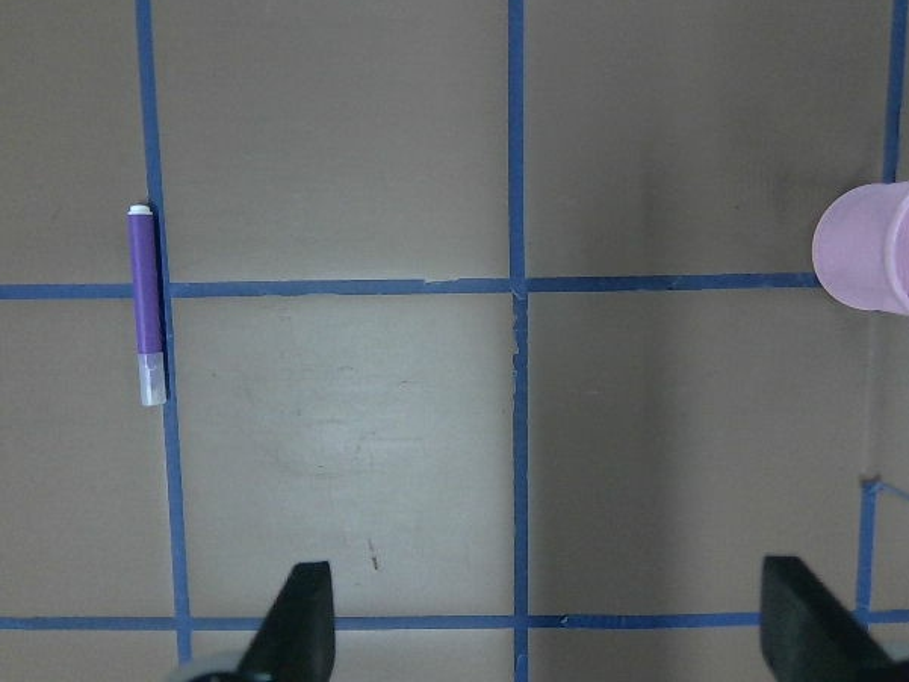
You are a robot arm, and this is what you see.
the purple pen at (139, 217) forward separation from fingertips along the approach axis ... 31 centimeters
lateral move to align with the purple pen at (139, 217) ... 24 centimeters to the left
